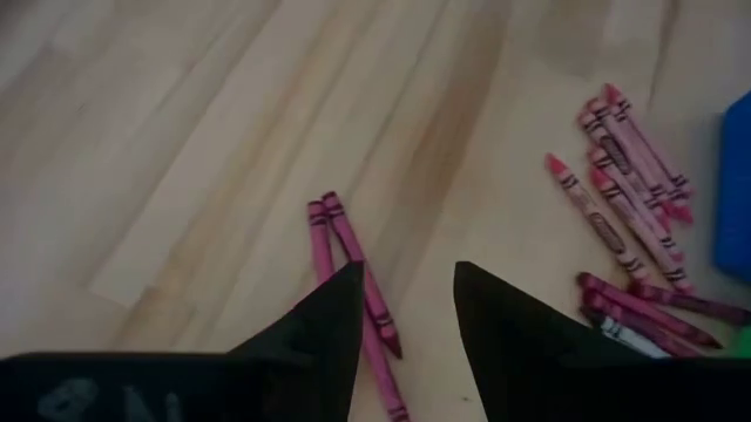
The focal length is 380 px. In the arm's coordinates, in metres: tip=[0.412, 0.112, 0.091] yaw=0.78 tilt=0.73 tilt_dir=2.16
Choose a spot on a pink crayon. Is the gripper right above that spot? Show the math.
Pink crayon: pixel (676, 326)
Going straight down, the gripper lands at: (371, 314)
Gap right in the image ≈ 0.178 m
Gap up in the image ≈ -0.004 m
Image right, in the arm's axes = (cos(yaw), sin(yaw)) = (cos(0.78), sin(0.78)) = (0.711, 0.703)
Image up, in the arm's axes = (-sin(yaw), cos(yaw)) = (-0.703, 0.711)
Move = gap right × image right + gap up × image up = 0.178 × (0.711, 0.703) + (-0.004) × (-0.703, 0.711) = (0.129, 0.122) m
Target = tip + move = (0.412, 0.112) + (0.129, 0.122) = (0.541, 0.234) m
Distance to move = √(0.129² + 0.122²) = 0.178 m
Lined up (within 0.02 m)? 0.178 ≥ 0.02, so no
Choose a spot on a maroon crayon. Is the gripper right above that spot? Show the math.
Maroon crayon: pixel (716, 310)
Going straight down, the gripper lands at: (371, 314)
Gap right in the image ≈ 0.209 m
Gap up in the image ≈ 0.005 m
Image right, in the arm's axes = (cos(yaw), sin(yaw)) = (cos(0.78), sin(0.78)) = (0.711, 0.703)
Image up, in the arm's axes = (-sin(yaw), cos(yaw)) = (-0.703, 0.711)
Move = gap right × image right + gap up × image up = 0.209 × (0.711, 0.703) + 0.005 × (-0.703, 0.711) = (0.145, 0.150) m
Target = tip + move = (0.412, 0.112) + (0.145, 0.150) = (0.557, 0.262) m
Distance to move = √(0.145² + 0.150²) = 0.209 m
Lined up (within 0.02 m)? 0.209 ≥ 0.02, so no
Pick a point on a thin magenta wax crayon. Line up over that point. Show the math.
Thin magenta wax crayon: pixel (392, 400)
Going straight down, the gripper lands at: (371, 314)
Gap right in the image ≈ 0.011 m
Gap up in the image ≈ -0.039 m
Image right, in the arm's axes = (cos(yaw), sin(yaw)) = (cos(0.78), sin(0.78)) = (0.711, 0.703)
Image up, in the arm's axes = (-sin(yaw), cos(yaw)) = (-0.703, 0.711)
Move = gap right × image right + gap up × image up = 0.011 × (0.711, 0.703) + (-0.039) × (-0.703, 0.711) = (0.035, -0.020) m
Target = tip + move = (0.412, 0.112) + (0.035, -0.020) = (0.447, 0.092) m
Distance to move = √(0.035² + (-0.020)²) = 0.040 m
Lined up already (within 0.02 m)? 0.040 ≥ 0.02, so no
